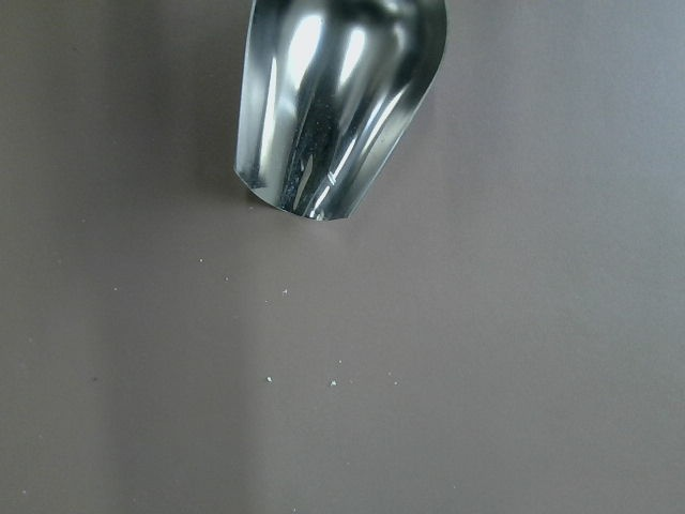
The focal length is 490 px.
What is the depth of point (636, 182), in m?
0.291
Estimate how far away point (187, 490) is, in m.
0.312
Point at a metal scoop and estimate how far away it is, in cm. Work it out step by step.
Position in the image: (338, 75)
Endpoints: (242, 97), (414, 113)
Span in the image = √((414 - 242)² + (113 - 97)²) = 173 px
True span ≈ 8.8 cm
Depth = focal length × true span / span in the image = 490 × 8.8 / 173 = 24.9 cm
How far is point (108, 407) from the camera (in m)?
0.305
